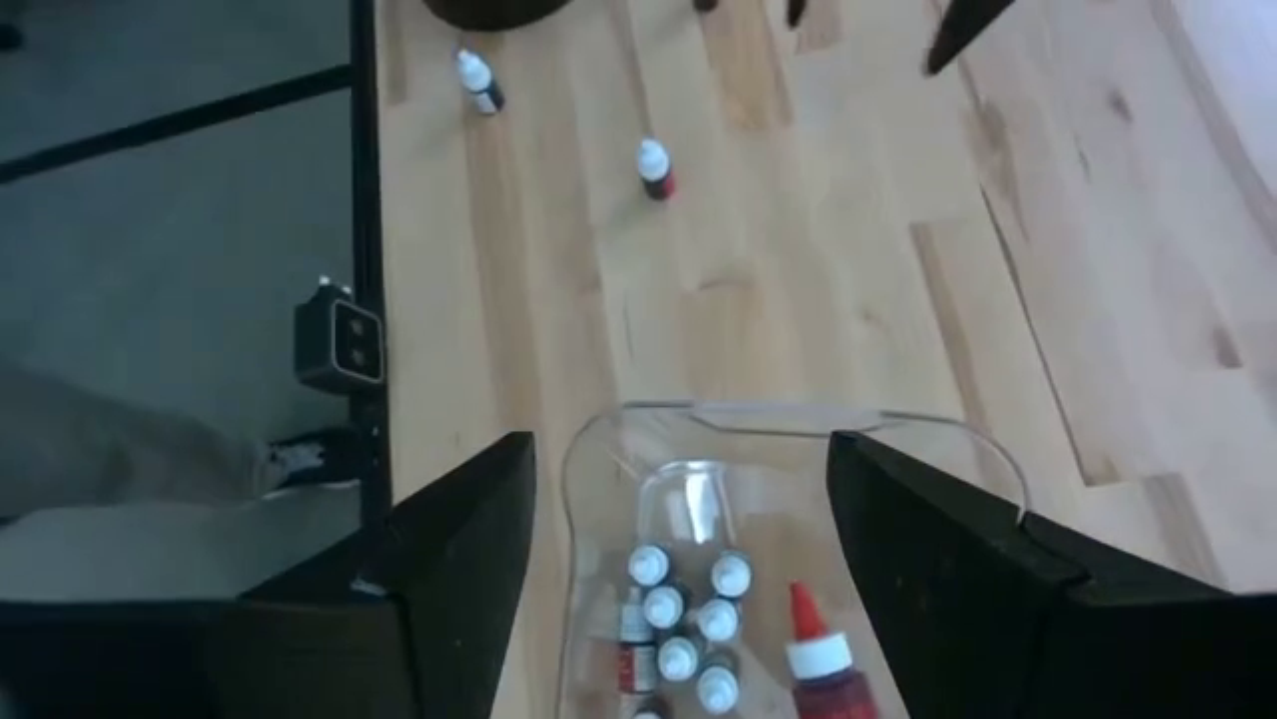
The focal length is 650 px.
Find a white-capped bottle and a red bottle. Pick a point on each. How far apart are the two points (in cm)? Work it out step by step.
White-capped bottle: at (481, 86), depth: about 41.0 cm
Red bottle: at (831, 688), depth: about 27.9 cm
Offset across the image: about 36.2 cm
Depth offset = 41.0 - 27.9 = 13.1 cm
Total distance = sqrt(offset across the image^2 + depth offset^2) = sqrt(36.2^2 + 13.1^2) = 38.5 cm
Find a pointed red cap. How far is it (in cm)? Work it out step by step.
Pixel: (809, 626)
Edges: (801, 584), (812, 638)
Size in pixels = sqrt((812 - 801)^2 + (638 - 584)^2) = 55 px
Real size: about 2.4 cm
Depth = focal length * real size / size in pixels = 650 * 2.4 / 55 = 28.4 cm
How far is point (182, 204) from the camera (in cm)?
154.9
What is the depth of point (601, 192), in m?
0.403
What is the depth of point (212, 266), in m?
1.480
